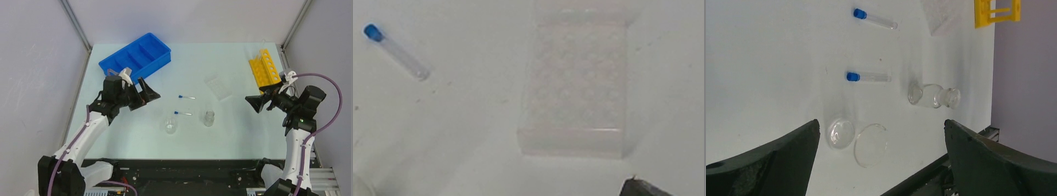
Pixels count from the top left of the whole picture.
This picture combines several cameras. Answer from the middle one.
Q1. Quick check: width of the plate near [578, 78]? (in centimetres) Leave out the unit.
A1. 8.0

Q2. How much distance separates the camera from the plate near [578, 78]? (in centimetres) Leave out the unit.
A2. 43.6

